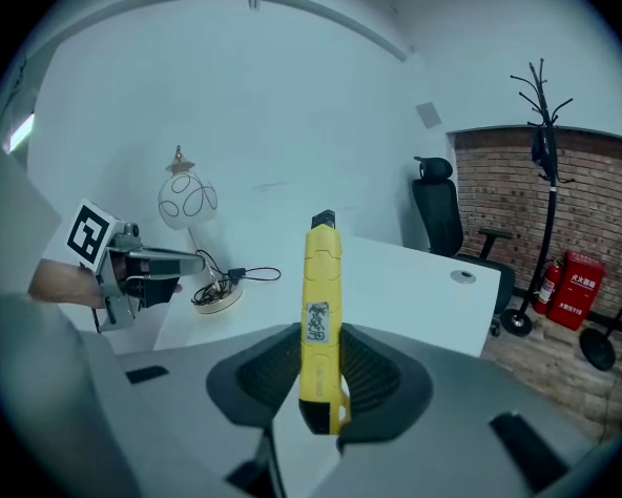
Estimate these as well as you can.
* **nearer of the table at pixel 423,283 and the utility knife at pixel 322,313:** utility knife
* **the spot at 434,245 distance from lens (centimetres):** 84.5
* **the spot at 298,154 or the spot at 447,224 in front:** spot at 298,154
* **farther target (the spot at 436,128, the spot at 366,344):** spot at 436,128
